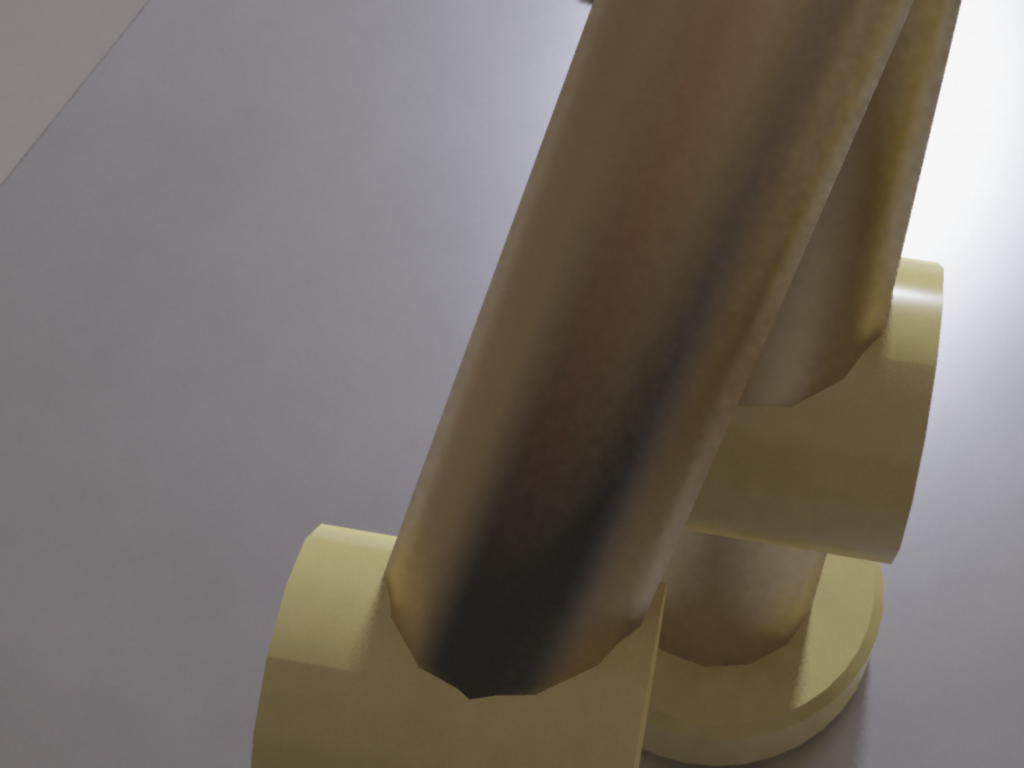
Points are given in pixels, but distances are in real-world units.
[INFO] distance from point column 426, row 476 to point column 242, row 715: 25.3cm.
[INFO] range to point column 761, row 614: 71.2cm.
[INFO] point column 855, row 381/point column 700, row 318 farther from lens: Point column 855, row 381.
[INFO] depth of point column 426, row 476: 55.9cm.
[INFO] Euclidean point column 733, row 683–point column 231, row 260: 28.2cm.
